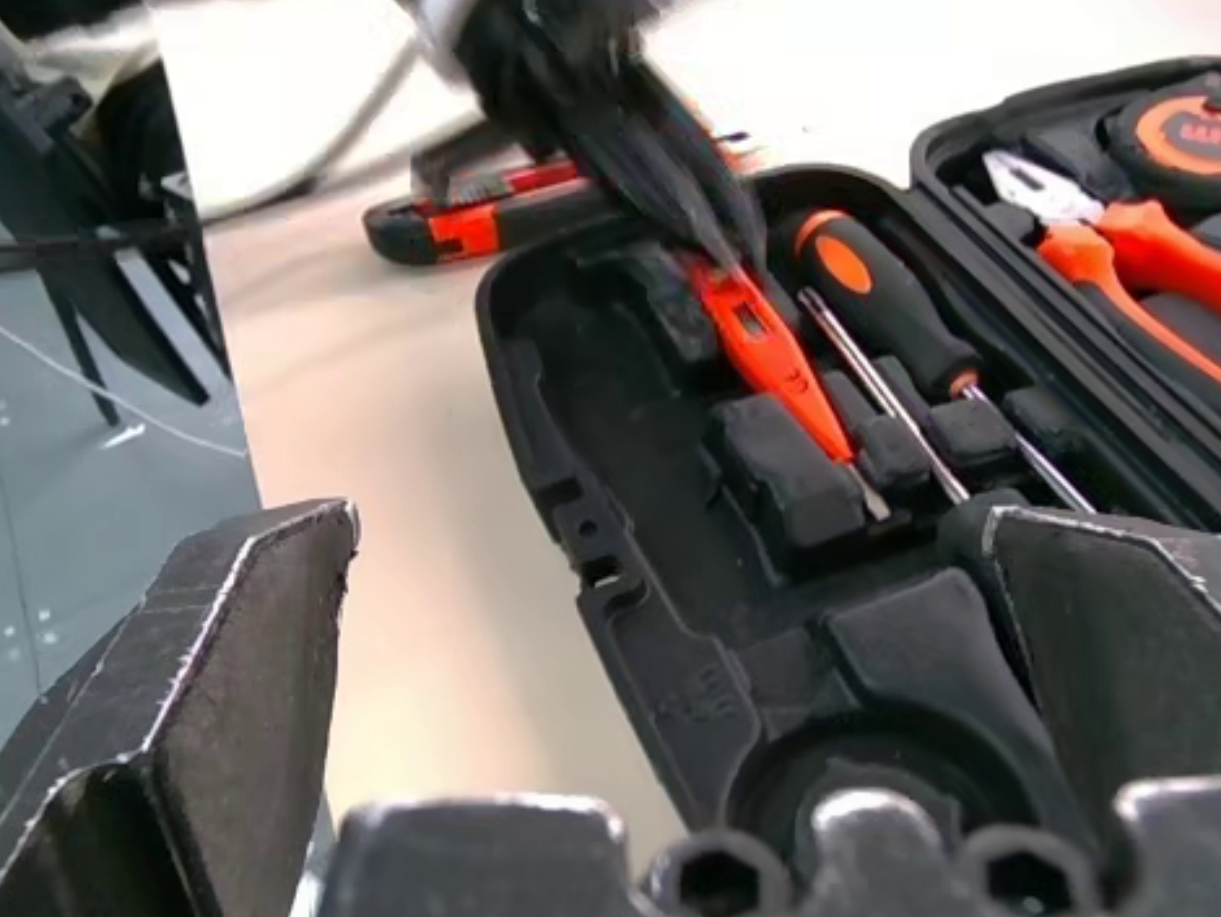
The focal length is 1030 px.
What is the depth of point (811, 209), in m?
0.338
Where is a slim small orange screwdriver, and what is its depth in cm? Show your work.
Location: (754, 346)
Edge pixels: (743, 380), (801, 346)
Span in the image = √((801 − 743)² + (380 − 346)²) = 67 px
True span ≈ 1.9 cm
Distance = focal length × true span / span in the image = 1030 × 1.9 / 67 = 29.2 cm
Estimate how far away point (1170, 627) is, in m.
0.072
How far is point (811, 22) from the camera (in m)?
0.476
